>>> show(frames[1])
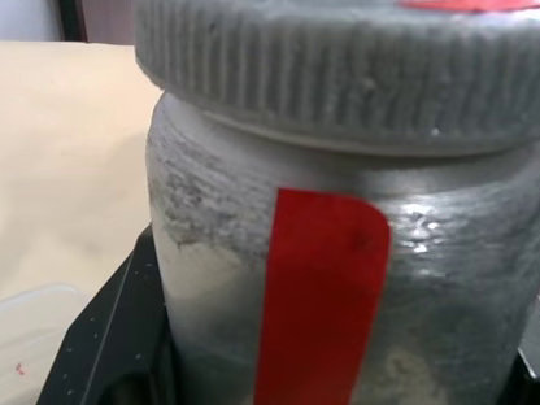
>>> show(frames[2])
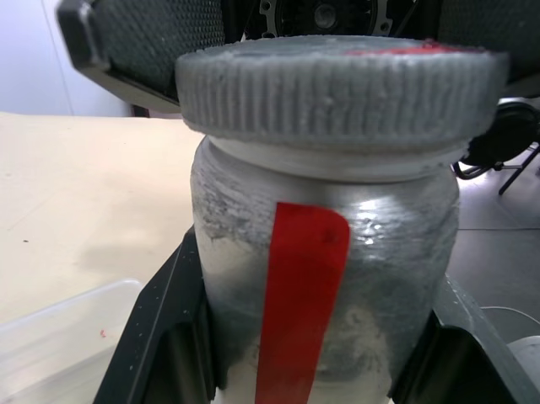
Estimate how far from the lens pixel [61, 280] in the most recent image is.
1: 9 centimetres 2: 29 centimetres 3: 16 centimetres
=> 2
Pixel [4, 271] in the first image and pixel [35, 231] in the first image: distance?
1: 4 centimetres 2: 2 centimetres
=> 1
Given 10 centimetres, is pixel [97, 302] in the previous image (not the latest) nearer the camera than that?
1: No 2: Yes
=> 2
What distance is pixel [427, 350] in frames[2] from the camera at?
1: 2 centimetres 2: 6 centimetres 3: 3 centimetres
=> 2
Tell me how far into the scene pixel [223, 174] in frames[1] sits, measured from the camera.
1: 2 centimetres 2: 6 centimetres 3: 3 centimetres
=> 2
